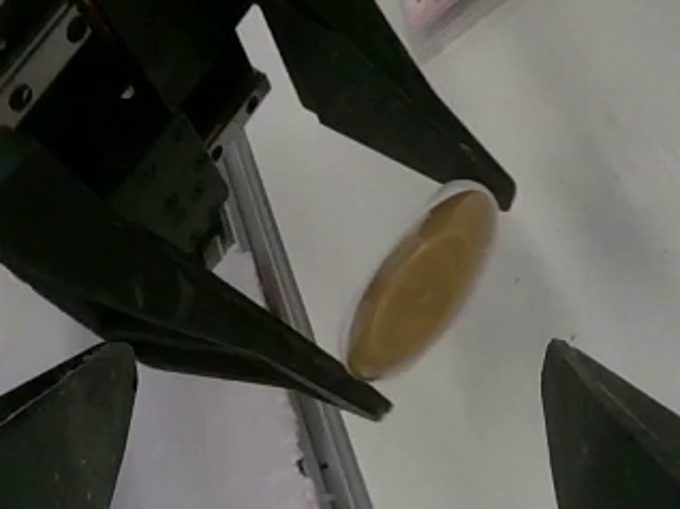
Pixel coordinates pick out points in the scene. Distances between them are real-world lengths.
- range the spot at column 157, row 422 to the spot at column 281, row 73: 26.9cm
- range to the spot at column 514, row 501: 34.6cm
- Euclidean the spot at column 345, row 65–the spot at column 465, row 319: 18.6cm
